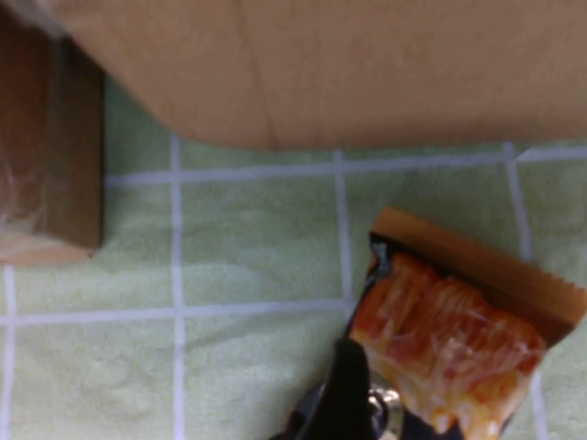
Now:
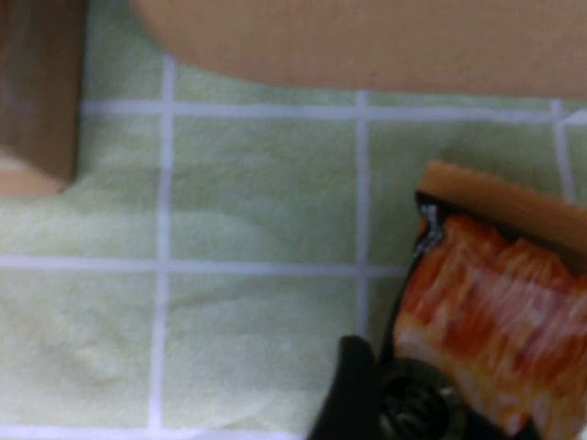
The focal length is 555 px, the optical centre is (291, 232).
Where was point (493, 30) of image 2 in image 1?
[424, 105]
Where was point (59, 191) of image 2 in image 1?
[89, 255]
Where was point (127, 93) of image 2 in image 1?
[140, 167]
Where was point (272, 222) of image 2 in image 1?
[269, 267]
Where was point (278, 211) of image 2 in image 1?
[273, 257]
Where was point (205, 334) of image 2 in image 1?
[219, 368]
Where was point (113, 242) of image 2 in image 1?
[136, 295]
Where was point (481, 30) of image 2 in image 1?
[414, 105]
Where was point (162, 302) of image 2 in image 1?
[180, 343]
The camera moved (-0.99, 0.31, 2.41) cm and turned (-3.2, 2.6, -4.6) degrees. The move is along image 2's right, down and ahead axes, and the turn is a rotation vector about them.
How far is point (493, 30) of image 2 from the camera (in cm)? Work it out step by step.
In image 1: (424, 105)
Lens distortion: small
With the camera's turn undone = (424, 105) rotated by (3.2, -2.6, 4.6) degrees = (410, 84)
Disparity in x = 410 − 493 = -83 px
Pixels from centre = 410 − 291 = 119 px
Depth = (focal length × move right − pixels from centre × move ahead) / disparity = (555 × (-0.99) − 119 × 2.41) / (-83) = (-549.45 − 286.79) / (-83) = -836.24 / (-83) = 10.1 cm
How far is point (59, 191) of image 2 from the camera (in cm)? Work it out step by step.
In image 1: (89, 255)
Lens distortion: small
With the camera's turn undone = (89, 255) rotated by (3.2, -2.6, 4.6) degrees = (60, 207)
Disparity in y = 207 − 191 = 16 px
Pixels from centre = 207 − 232 = -25 px
Depth = (focal length × move down − pixels from centre × move ahead) / disparity = (555 × 0.31 − (-25) × 2.41) / 16 = (172.05 − (-60.25)) / 16 = 232.3 / 16 = 14.5 cm
